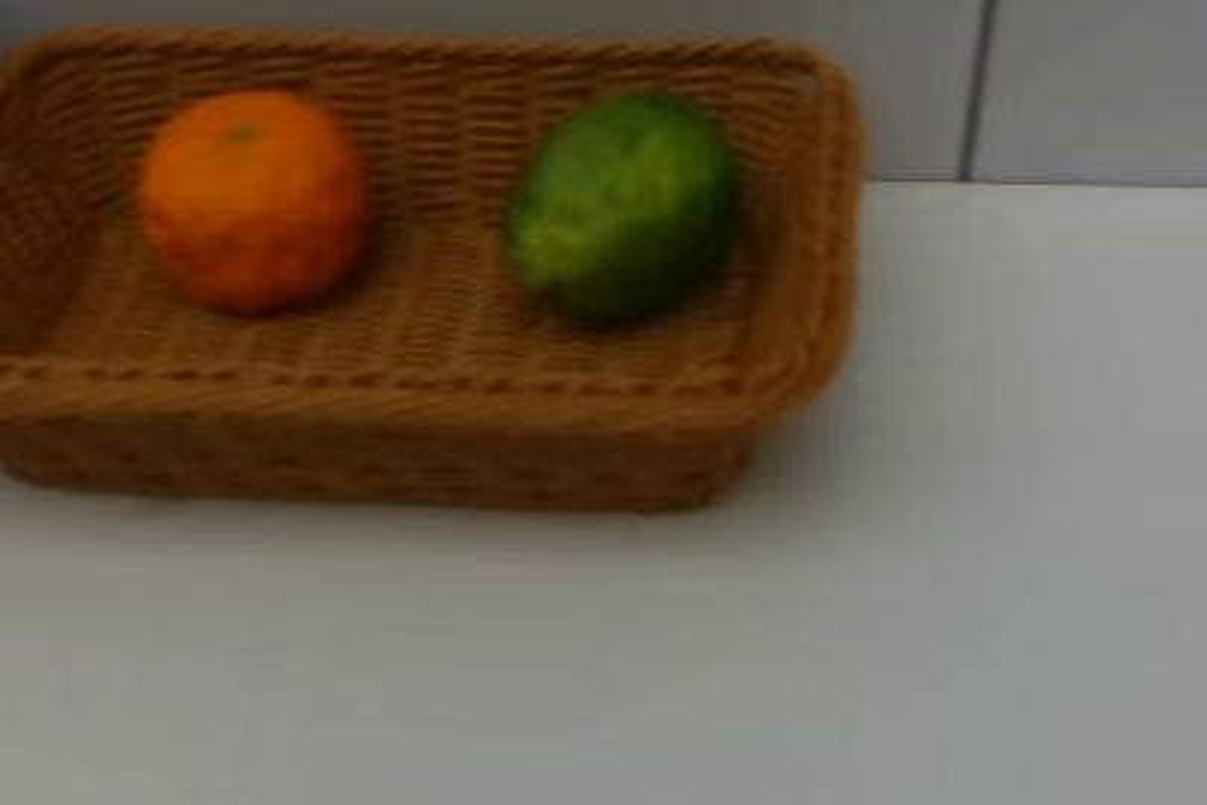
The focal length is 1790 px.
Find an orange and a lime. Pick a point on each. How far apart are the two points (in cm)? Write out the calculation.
Orange: pixel (254, 183), depth ≈ 57.3 cm
Lime: pixel (624, 210), depth ≈ 55.9 cm
Difference in the image plane ≈ 11.8 cm
Depth difference = 57.3 − 55.9 = 1.4 cm
Total distance = √(difference in the image plane² + depth difference²) = √(11.8² + 1.4²) = 11.9 cm
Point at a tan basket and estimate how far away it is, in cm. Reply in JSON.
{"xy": [1, 302], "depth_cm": 58.2}
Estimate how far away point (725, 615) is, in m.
0.515
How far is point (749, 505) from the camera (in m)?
0.545
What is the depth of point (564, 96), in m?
0.619
